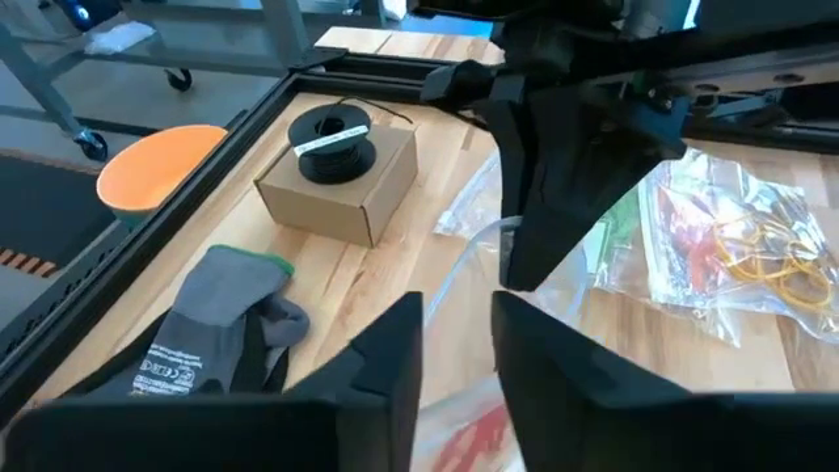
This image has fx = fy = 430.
Q: How much space is there between your fingertips and the small cardboard box at (345, 210)? Answer in centimetres. Roughly is fine.
A: 25 centimeters
